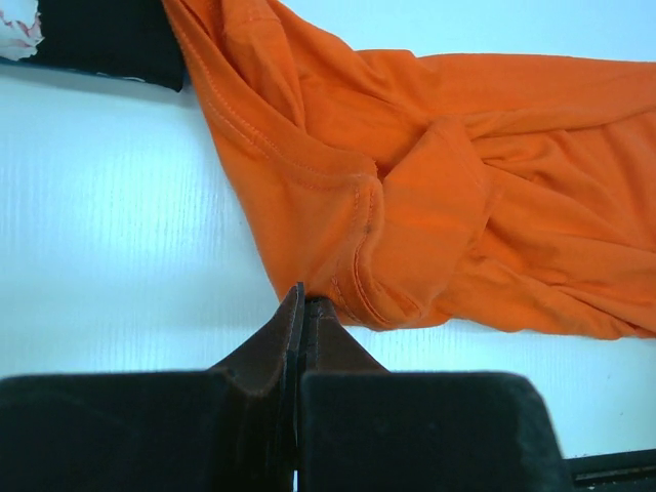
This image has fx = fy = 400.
<question>Give a pixel on the orange t-shirt, and its distance along the optical axis in centimeters.</question>
<answer>(461, 185), 28.4 cm</answer>
<question>Which has the lower depth value, pixel (555, 233) or pixel (50, 56)? Tell me briefly.</question>
<answer>Pixel (50, 56), by the look of it.</answer>
<question>From the camera's viewpoint, is pixel (123, 27) closer in than pixel (618, 245)? True or false?</question>
<answer>true</answer>
